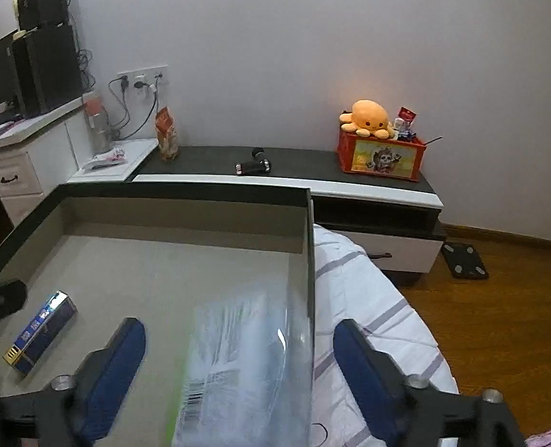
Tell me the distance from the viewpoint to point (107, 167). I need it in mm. 1053 mm.
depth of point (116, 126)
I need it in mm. 1231 mm.
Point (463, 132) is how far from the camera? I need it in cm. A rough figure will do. 117 cm.
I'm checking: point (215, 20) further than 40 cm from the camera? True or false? True.
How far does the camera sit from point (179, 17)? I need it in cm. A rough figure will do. 95 cm.
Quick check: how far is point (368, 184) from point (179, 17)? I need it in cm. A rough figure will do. 101 cm.
